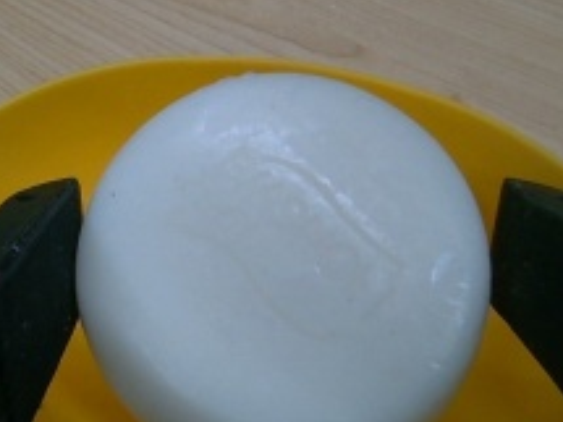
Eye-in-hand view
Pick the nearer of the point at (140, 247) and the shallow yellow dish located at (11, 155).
point at (140, 247)
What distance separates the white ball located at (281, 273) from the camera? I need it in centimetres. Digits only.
7.1
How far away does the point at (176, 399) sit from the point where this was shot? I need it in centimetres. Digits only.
6.7
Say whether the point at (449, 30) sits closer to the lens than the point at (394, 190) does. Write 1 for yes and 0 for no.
0
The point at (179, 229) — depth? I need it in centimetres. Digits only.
7.2
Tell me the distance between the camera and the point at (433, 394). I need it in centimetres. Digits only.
6.9
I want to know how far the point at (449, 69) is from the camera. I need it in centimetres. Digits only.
17.5
